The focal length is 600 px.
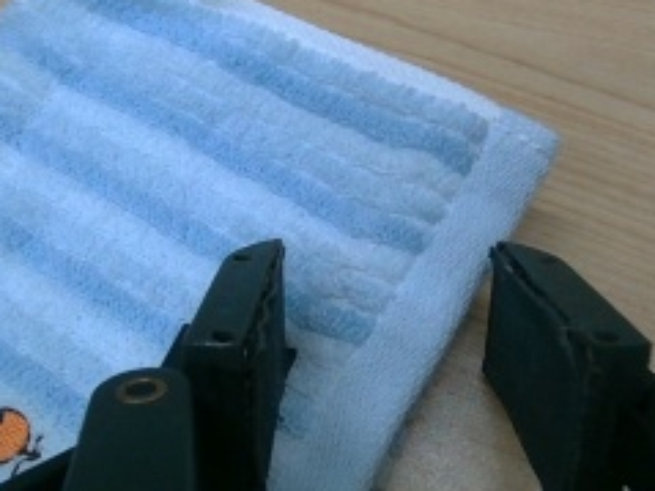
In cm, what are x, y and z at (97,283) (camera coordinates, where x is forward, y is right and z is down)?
(10.9, -4.2, 0.7)

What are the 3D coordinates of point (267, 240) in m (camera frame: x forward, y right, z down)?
(0.108, -0.011, -0.001)

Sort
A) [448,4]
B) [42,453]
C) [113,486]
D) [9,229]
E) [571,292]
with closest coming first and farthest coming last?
[113,486], [571,292], [42,453], [9,229], [448,4]

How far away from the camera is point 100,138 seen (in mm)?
124

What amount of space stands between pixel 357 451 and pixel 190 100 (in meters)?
0.078

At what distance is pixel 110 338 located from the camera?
0.104 m

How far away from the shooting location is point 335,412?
8.9cm

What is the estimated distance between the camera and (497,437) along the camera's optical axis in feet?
0.342

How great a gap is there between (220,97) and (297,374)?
60 mm

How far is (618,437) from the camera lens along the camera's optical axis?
0.221ft

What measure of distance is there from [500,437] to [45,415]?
7.8 cm

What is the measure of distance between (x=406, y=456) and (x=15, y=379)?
69 millimetres

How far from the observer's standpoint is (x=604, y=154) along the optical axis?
128 millimetres

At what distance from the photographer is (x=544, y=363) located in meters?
0.074

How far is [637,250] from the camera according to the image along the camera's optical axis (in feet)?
0.384

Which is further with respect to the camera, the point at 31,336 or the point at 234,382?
the point at 31,336

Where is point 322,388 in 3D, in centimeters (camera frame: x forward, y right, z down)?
(9.3, -0.1, 2.2)

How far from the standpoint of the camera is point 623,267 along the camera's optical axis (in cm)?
11.6

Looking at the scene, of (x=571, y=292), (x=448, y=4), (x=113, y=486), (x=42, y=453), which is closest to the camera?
(x=113, y=486)

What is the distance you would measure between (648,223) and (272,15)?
0.089 m

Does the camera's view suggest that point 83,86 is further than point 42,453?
Yes

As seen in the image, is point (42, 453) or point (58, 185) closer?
point (42, 453)

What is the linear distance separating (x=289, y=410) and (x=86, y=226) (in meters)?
0.055
